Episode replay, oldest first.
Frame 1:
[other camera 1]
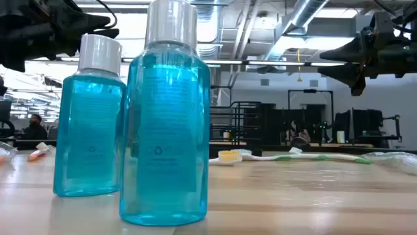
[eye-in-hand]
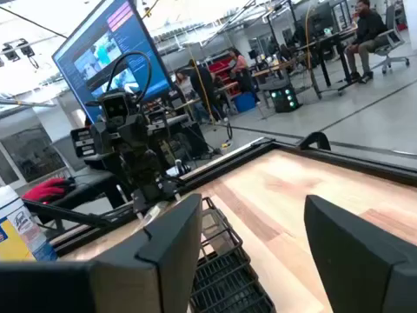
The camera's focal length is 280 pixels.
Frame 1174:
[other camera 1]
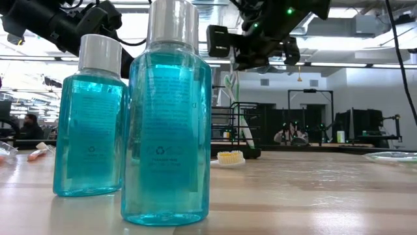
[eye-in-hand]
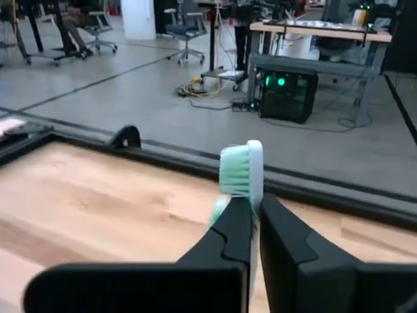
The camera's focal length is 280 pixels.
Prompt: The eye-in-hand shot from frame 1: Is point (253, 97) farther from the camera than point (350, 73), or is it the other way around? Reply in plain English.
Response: Probably point (253, 97).

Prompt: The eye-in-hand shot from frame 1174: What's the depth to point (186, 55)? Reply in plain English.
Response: 4.88 m or so.

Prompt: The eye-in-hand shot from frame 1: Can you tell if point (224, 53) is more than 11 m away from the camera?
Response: no

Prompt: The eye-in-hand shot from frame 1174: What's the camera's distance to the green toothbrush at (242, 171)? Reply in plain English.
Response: Looks like 0.11 m.

